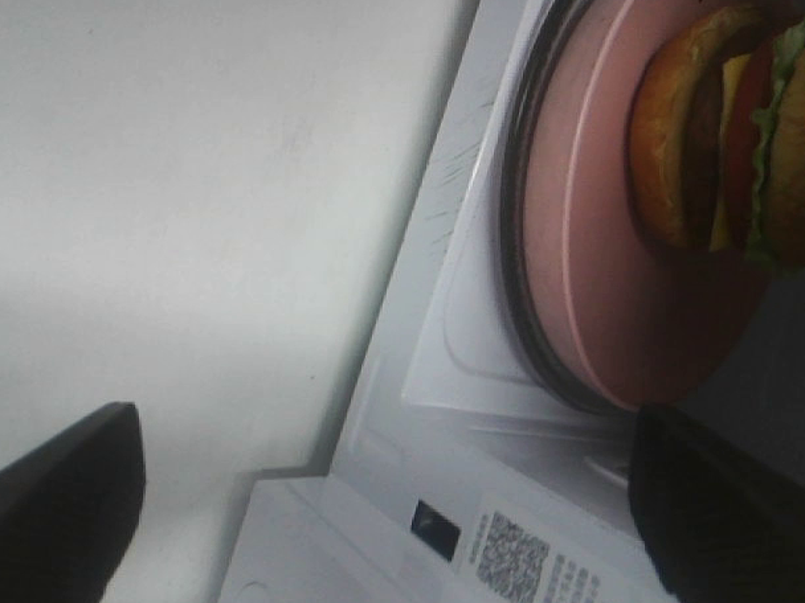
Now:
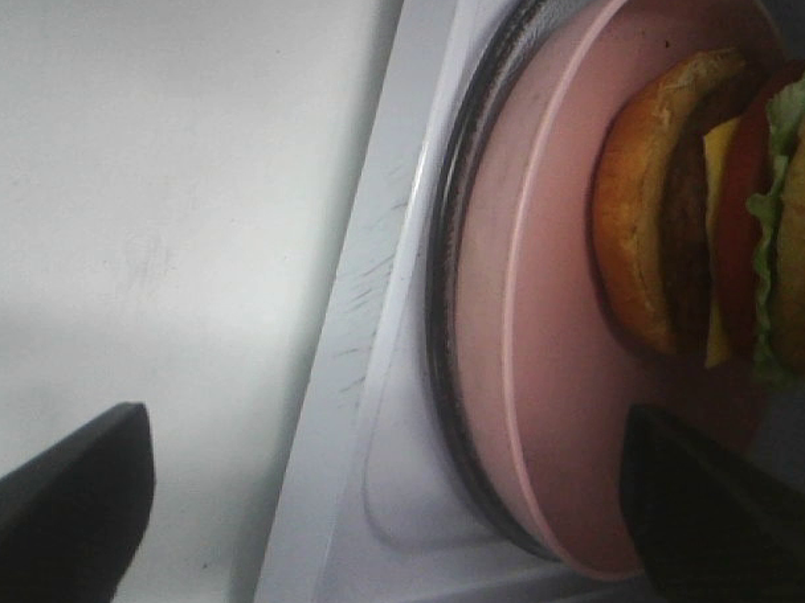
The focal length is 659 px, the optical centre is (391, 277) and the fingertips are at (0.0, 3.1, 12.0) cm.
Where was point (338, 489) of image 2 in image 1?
[428, 309]
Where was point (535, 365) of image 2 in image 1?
[584, 259]
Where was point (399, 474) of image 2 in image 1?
[470, 318]
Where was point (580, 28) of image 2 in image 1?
out of view
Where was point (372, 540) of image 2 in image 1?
[447, 356]
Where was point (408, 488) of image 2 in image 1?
[475, 332]
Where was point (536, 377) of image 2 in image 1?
[585, 269]
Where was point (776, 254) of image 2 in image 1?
[770, 155]
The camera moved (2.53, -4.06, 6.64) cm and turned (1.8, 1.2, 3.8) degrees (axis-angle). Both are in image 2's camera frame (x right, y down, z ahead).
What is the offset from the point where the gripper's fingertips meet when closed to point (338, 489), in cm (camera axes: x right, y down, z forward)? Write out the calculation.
Match in image 1: (428, 309)
Lens distortion: small
Without the rotation = (428, 309) rotated by (-1.8, -1.2, -3.8) degrees = (417, 328)
Disparity in y = 328 - 489 = -161 px
Pixels from centre = 328 - 277 = 51 px
Depth = (focal length * move down - pixels from centre * move ahead) / disparity = (659 * (-4.06) - 51 * 6.64) / (-161) = (-2675.54 - 338.64) / (-161) = -3014.18 / (-161) = 18.7 cm
Right of the camera = (x - centre x) * depth / focal length = (338 - 391) * 18.7 / 659 = -1.5 cm
Down from the camera = (y - centre y) * depth / focal length = (489 - 277) * 18.7 / 659 = 6.0 cm
Offset = (right, down, depth) - fingertips = (-1.5, 6.0, 18.7) - (0.0, 3.1, 12.0) = (-1.5, 2.9, 6.7) cm
If I closed now, would that point be between the fingertips? no
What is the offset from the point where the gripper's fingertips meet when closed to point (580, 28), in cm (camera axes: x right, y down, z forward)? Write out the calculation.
Match in image 1: out of view, so can't triangulate
Depth ≈ 17.6 cm
Right of the camera = (x - centre x) * depth / focal length = (580 - 391) * 17.6 / 659 = 5.0 cm
Down from the camera = (y - centre y) * depth / focal length = (28 - 277) * 17.6 / 659 = -6.7 cm
Offset = (right, down, depth) - fingertips = (5.0, -6.7, 17.6) - (0.0, 3.1, 12.0) = (5.0, -9.8, 5.6) cm
If I closed now, would that point be between the fingertips? no
